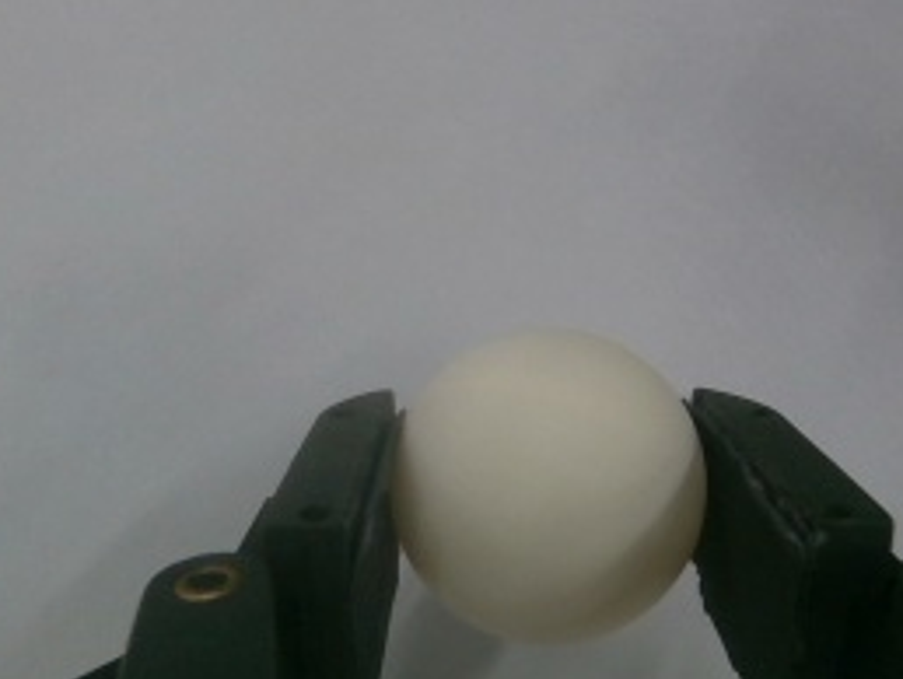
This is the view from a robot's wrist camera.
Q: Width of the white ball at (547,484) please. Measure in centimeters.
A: 3.3
